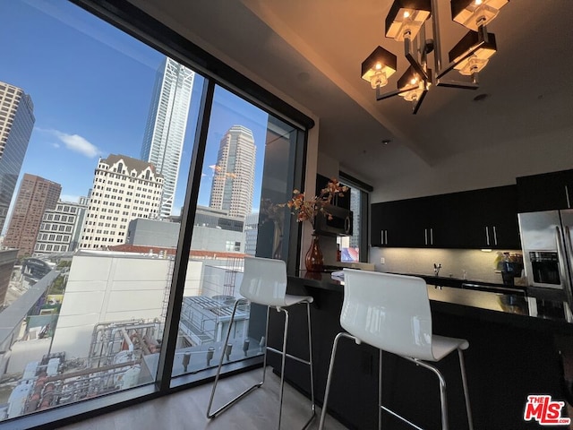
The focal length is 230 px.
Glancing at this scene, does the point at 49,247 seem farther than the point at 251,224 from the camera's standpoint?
No

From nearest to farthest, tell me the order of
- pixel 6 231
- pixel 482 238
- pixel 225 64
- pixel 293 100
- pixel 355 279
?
pixel 355 279 → pixel 6 231 → pixel 225 64 → pixel 293 100 → pixel 482 238

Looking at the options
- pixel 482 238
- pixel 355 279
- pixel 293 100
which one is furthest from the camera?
pixel 482 238

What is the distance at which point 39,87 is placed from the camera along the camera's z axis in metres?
1.42

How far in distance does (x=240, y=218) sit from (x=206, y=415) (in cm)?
155

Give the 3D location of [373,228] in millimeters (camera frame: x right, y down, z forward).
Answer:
(1790, 285, 4797)

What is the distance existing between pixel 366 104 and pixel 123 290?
10.0 ft

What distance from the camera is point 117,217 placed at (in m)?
1.68

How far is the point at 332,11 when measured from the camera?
5.93 ft

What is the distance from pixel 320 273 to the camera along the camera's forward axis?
82.7 inches

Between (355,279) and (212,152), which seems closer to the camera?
(355,279)

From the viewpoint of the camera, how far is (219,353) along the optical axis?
7.07ft

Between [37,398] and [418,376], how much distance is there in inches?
86.7

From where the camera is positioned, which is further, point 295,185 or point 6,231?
point 295,185

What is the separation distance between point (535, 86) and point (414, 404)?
328cm

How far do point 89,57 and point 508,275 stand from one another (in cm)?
497

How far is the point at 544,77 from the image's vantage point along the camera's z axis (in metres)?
2.33

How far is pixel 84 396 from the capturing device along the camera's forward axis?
1.54m

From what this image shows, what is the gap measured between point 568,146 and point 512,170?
596 millimetres

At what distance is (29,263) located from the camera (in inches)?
53.8

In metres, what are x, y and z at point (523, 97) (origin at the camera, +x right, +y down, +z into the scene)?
(2.66, -1.32, 2.62)

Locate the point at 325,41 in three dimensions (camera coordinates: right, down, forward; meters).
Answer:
(0.35, -1.54, 2.07)

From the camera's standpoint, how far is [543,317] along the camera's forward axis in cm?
76
